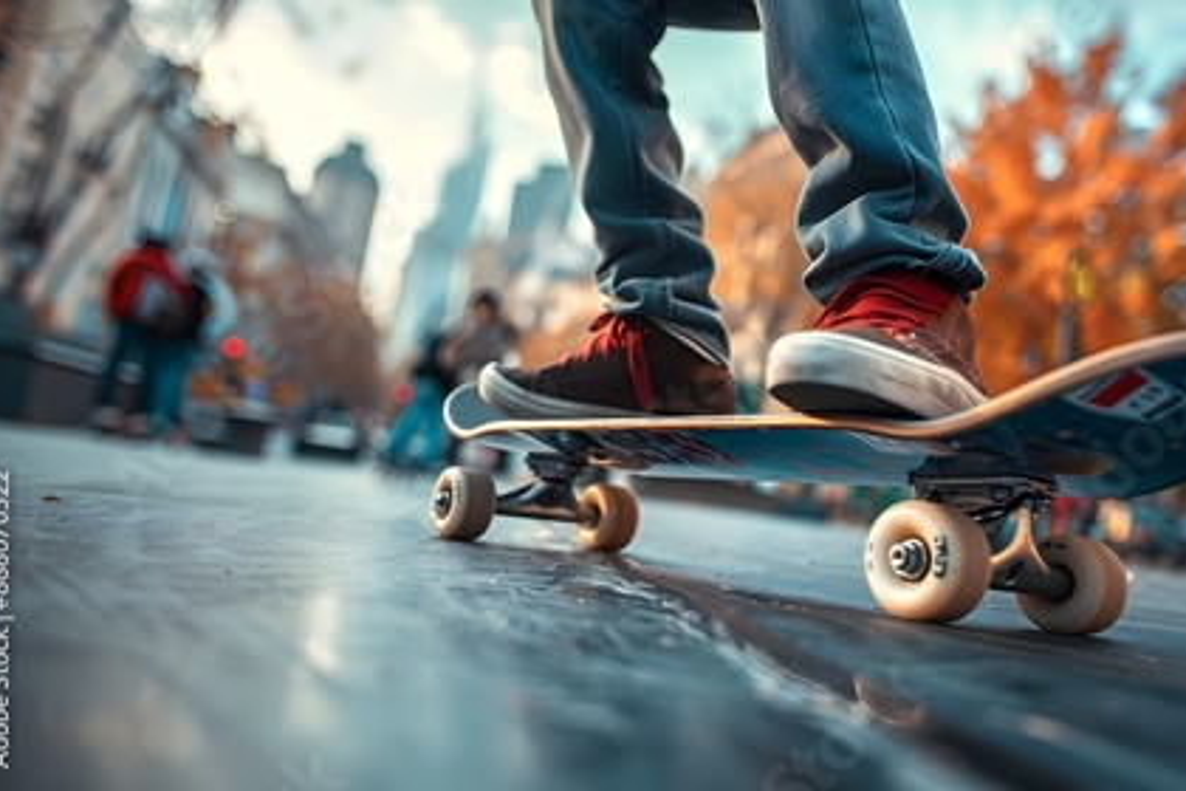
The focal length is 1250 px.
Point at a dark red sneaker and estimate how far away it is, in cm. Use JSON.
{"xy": [617, 379], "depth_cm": 123.8}
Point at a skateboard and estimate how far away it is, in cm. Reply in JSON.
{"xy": [938, 467], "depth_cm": 103.0}
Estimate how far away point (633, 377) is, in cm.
122.5
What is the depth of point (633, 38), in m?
1.345
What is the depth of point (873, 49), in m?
1.066
